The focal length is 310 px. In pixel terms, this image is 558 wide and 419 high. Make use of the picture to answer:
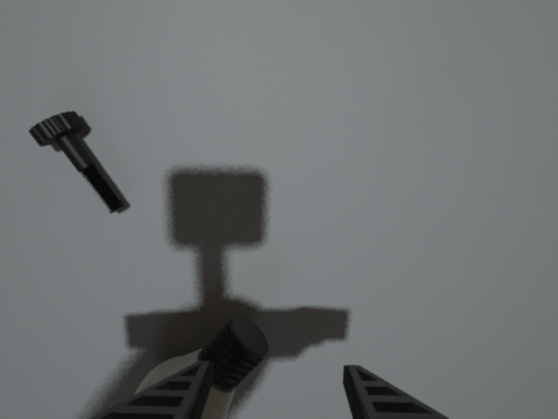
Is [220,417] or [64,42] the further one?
[220,417]

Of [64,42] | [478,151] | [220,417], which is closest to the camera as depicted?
[64,42]

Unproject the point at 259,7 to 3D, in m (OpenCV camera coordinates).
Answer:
(-0.009, -0.089, 0.137)

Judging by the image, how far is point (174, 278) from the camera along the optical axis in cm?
16.7

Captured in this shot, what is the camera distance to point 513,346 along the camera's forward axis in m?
0.217

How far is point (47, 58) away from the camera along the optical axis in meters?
0.131

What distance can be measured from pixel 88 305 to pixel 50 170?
7.2 centimetres

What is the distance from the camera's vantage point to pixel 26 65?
0.131 metres

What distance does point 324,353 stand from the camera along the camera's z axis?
196 mm

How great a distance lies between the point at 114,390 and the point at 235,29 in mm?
208

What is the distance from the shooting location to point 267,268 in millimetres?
174

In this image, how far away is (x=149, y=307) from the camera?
0.170 meters

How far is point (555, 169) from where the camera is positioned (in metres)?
0.181

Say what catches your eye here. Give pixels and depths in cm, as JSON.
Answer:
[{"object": "bolt", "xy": [75, 152], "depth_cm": 13.1}, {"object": "bulb", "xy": [227, 360], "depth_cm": 14.7}]

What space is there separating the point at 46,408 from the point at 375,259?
21.0cm

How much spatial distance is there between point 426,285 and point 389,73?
0.414 ft

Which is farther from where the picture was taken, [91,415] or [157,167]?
[91,415]

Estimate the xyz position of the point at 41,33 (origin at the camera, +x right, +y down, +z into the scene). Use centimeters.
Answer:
(-9.9, -7.3, 12.8)
